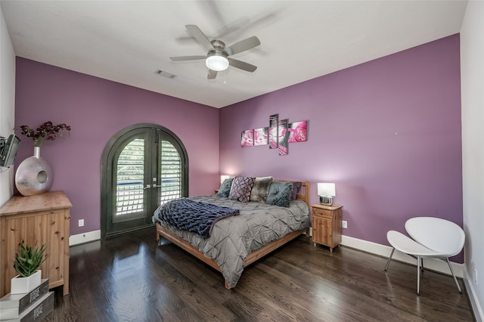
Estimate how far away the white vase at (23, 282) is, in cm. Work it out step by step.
Endpoints: (10, 287), (41, 279)
Physical size ≈ 28.0 cm
Size in the image = sqrt((41 - 10)^2 + (287 - 279)^2) = 32 px
Focal length ≈ 200 px
Distance = focal length * physical size / size in the image = 200 * 28.0 / 32 = 175.0 cm
